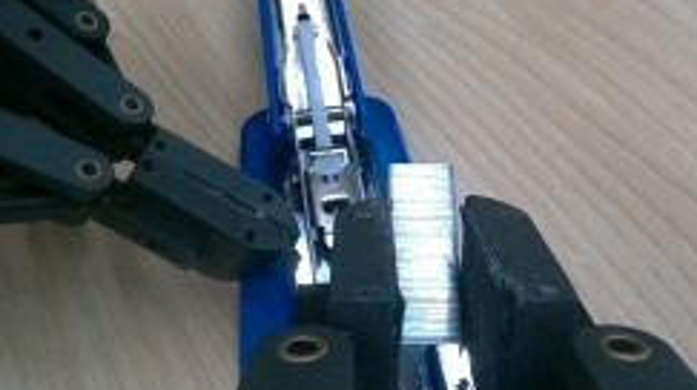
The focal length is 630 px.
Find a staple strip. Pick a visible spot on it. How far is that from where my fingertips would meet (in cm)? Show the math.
Where the fingertips would meet: at (426, 256), depth ≈ 11.2 cm
Staple strip: at (423, 248), depth ≈ 9.6 cm
Forward = object depth - fingertip depth = 9.6 - 11.2 = -1.6 cm
Right of the fingertips ≈ -0.2 cm
Down from the fingertips ≈ -0.2 cm
Straight-line distance = √(forward² + right² + down²) = √((-1.6)² + (-0.2)² + (-0.2)²) = 1.6 cm
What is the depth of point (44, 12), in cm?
13.6
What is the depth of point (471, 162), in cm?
19.8
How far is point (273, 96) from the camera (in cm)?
16.7
